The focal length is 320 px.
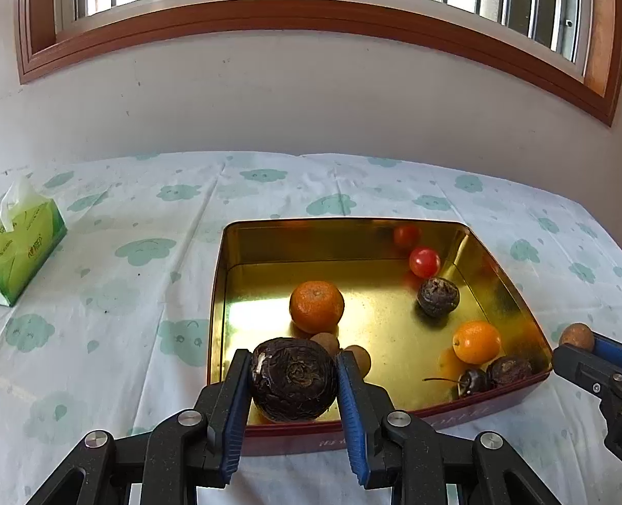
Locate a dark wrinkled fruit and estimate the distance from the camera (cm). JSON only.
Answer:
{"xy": [293, 379], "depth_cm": 9.9}

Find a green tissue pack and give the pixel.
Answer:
(14, 247)

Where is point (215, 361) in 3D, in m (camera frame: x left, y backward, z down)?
(0.058, -0.179, 0.066)

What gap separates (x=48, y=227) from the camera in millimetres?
275

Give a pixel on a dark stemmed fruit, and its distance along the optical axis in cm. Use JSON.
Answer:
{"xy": [471, 381], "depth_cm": 18.9}

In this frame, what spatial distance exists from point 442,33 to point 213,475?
0.686 metres

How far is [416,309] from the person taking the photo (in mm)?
266

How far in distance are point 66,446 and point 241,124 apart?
23.90 inches

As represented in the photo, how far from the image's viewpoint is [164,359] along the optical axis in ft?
0.671

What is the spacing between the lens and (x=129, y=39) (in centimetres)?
44.9

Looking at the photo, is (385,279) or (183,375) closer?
(183,375)

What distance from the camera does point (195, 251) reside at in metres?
0.304

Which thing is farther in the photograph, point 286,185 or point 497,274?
point 286,185

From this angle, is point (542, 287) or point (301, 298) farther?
point (542, 287)

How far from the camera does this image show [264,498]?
0.139 meters

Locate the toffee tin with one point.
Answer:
(218, 298)

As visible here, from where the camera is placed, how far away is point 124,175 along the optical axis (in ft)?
1.435

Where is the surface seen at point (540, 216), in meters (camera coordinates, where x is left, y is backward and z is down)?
(-0.411, -0.453, -0.073)

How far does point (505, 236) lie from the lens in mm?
381

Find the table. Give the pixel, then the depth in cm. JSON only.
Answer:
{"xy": [86, 288], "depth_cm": 25.0}

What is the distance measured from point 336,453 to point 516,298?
0.185 m

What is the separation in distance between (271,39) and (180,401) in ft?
1.947
